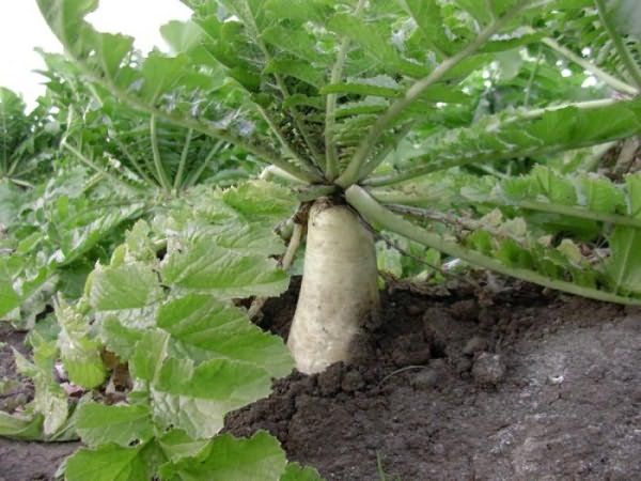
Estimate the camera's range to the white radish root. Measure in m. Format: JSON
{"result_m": 1.069}
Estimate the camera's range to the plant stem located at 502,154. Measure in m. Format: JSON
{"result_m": 1.021}
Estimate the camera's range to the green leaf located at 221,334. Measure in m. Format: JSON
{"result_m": 0.818}
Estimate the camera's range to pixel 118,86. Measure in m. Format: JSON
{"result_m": 0.991}
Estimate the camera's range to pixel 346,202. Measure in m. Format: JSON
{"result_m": 1.077}
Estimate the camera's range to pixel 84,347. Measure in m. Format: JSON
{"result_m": 0.910}
